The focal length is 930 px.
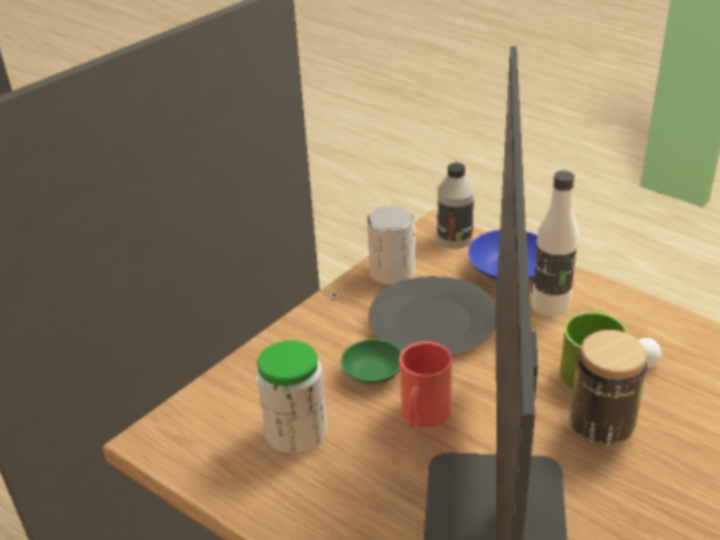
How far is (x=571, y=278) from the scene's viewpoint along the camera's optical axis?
139.4 cm

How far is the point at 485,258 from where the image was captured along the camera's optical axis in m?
1.543

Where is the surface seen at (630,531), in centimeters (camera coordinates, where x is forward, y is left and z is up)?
(108.1, -32.4, -31.3)

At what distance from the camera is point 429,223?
165.4 cm

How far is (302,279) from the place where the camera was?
1990 millimetres

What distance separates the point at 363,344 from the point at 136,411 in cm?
57.9

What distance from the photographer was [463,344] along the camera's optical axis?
136.2 centimetres

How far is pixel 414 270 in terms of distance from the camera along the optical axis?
5.003 feet

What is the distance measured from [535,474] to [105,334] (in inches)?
31.83

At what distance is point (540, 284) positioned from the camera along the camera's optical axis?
1.403 metres

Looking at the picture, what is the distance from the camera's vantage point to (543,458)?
1171mm

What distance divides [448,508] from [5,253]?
751mm

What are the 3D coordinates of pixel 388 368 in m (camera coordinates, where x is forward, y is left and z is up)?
(1.338, -0.042, -0.141)

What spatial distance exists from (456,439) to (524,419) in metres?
0.648
